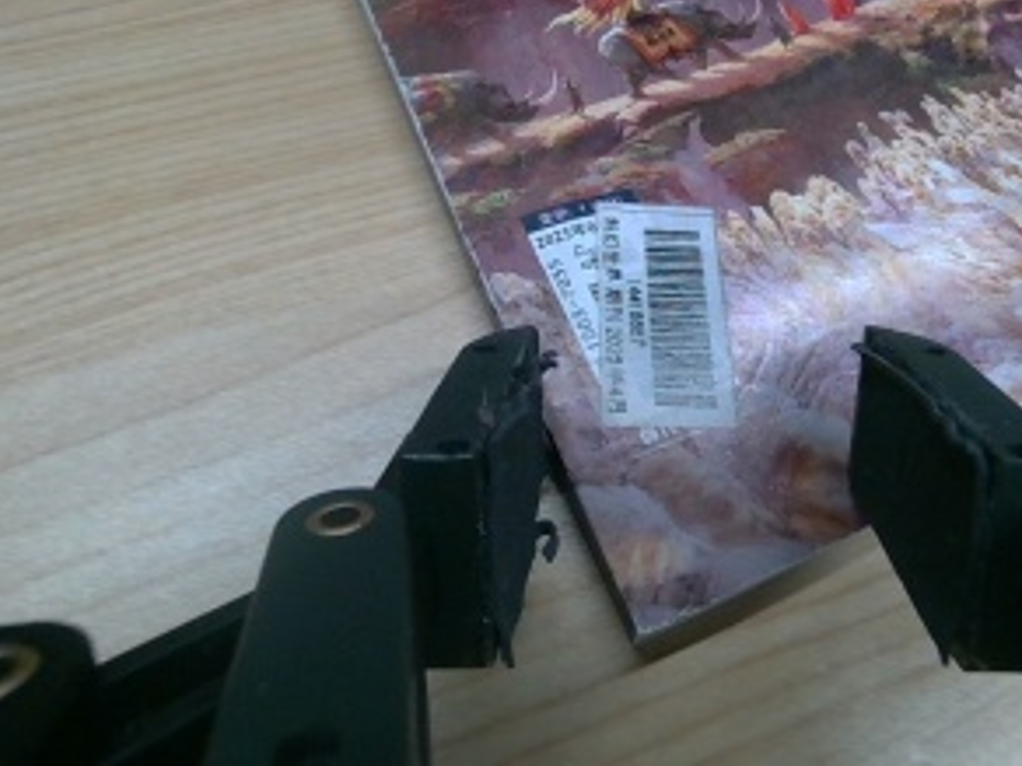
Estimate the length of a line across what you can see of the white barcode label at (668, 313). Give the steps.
Real span ≈ 1.7 cm
Edge pixels: (603, 316), (722, 312)
Span in pixels = √((722 - 603)² + (316 - 312)²) = 119 px
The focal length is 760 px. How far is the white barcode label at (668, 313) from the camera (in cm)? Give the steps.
Distance from the camera = focal length · real span / span in pixels = 760 · 1.7 / 119 = 10.9 cm
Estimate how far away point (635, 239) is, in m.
0.113
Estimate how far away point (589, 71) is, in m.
0.139
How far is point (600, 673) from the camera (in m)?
0.098
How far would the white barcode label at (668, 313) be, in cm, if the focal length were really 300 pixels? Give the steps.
Distance from the camera = focal length · real span / span in pixels = 300 · 1.7 / 119 = 4.3 cm
